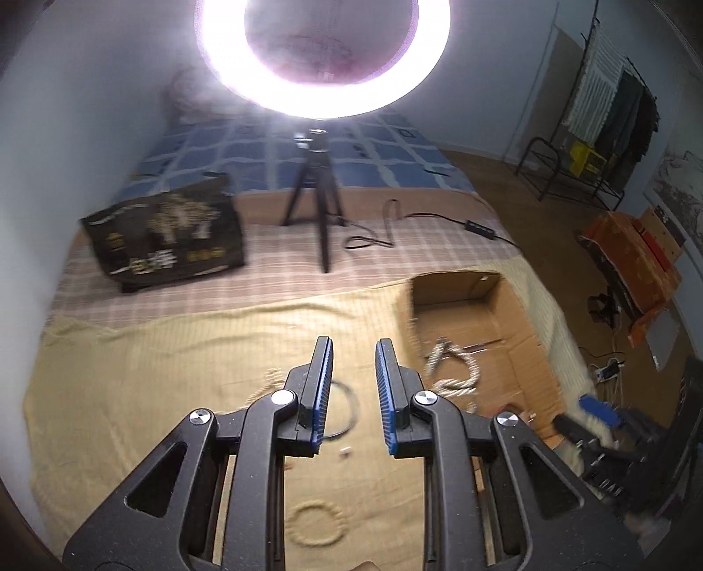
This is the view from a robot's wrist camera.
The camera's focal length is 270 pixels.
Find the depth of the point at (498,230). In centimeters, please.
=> 53.9 centimeters
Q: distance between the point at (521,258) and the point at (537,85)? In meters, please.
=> 1.920 meters
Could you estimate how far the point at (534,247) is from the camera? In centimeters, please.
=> 112.9 centimeters
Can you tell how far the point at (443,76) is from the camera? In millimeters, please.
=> 1280 millimeters
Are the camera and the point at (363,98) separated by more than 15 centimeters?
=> Yes
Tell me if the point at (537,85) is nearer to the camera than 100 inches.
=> Yes
